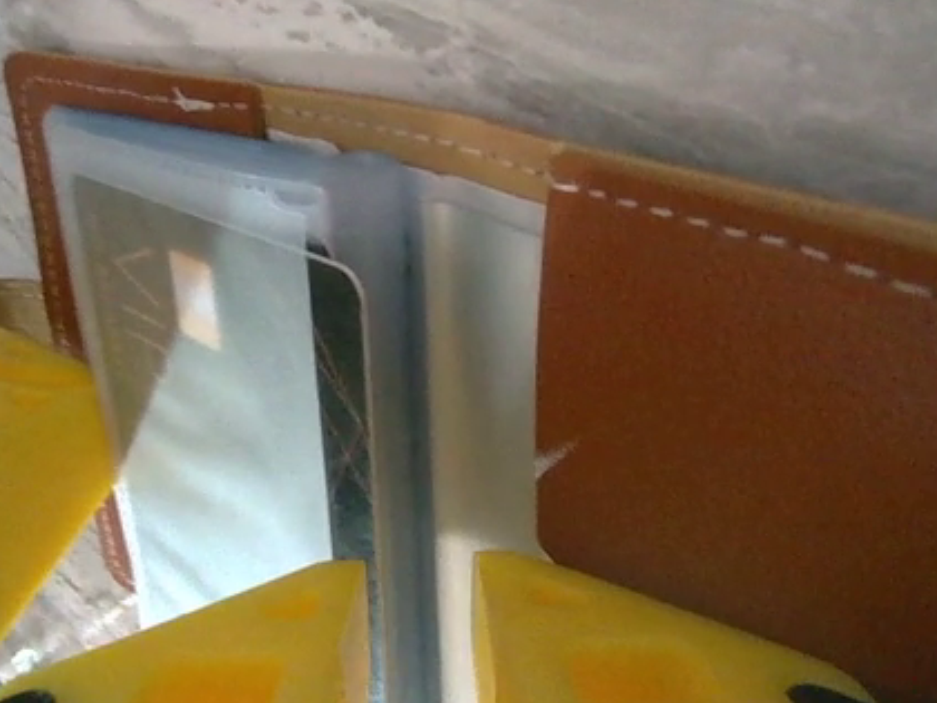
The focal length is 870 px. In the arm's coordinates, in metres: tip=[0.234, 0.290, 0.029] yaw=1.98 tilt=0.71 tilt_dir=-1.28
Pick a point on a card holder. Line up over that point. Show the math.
Card holder: at (826, 420)
Spot straight below the gripper: (466, 557)
Gap right in the picture ~ 0.036 m
Gap up in the picture ~ 0.032 m
Picture right, in the arm's axes = (cos(yaw), sin(yaw)) = (cos(1.98), sin(1.98)) = (-0.398, 0.917)
Picture up, in the arm's axes = (-sin(yaw), cos(yaw)) = (-0.917, -0.398)
Move = gap right * picture right + gap up * picture up = 0.036 * (-0.398, 0.917) + 0.032 * (-0.917, -0.398) = (-0.044, 0.020) m
New position = tip + move = (0.234, 0.290) + (-0.044, 0.020) = (0.190, 0.310) m
Length of the move = sqrt((-0.044)**2 + 0.020**2) = 0.048 m
Already lined up (within 0.02 m)? 0.048 >= 0.02, so no
